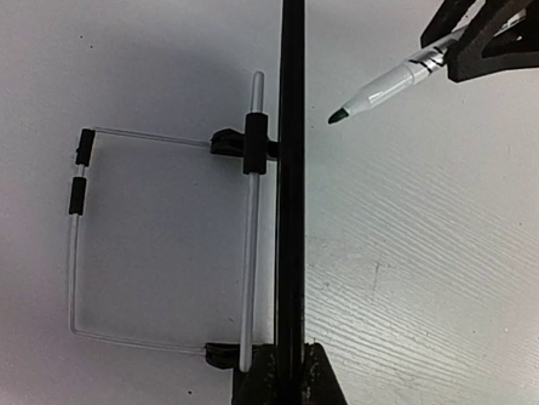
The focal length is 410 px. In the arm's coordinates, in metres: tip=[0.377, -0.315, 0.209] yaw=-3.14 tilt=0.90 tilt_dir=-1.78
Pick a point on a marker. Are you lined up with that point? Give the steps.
Marker: at (428, 61)
Where the gripper would land if lowered straight down: (223, 333)
Error right in the image ≈ 0.052 m
Error up in the image ≈ 0.100 m
Image right, in the arm's axes = (cos(yaw), sin(yaw)) = (cos(-3.14), sin(-3.14)) = (-1.000, -0.002)
Image up, in the arm's axes = (-sin(yaw), cos(yaw)) = (0.002, -1.000)
Move = error right × image right + error up × image up = 0.052 × (-1.000, -0.002) + 0.100 × (0.002, -1.000) = (-0.052, -0.100) m
Goal = tip + move = (0.377, -0.315) + (-0.052, -0.100) = (0.325, -0.415) m
Length of the move = √((-0.052)² + (-0.100)²) = 0.113 m
Lined up (within 0.02 m)? 0.113 ≥ 0.02, so no
